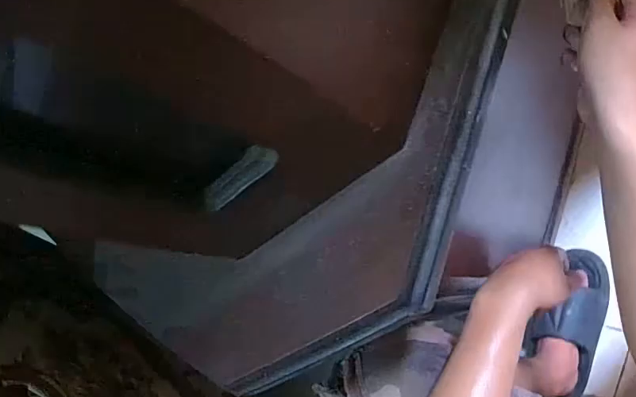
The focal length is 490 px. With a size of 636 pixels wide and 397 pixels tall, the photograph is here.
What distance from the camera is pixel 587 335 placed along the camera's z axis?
72.2 cm

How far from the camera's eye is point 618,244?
12.66 inches

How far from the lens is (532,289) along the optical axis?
1.303 ft

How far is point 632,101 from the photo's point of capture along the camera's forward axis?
11.18 inches

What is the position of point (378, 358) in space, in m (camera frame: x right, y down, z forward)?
(0.051, 0.152, 0.449)

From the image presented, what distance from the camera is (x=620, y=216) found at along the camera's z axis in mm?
311

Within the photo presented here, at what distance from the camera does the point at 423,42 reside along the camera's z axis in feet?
0.92

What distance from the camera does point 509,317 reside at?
383mm

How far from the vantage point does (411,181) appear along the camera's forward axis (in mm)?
275

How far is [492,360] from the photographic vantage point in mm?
376
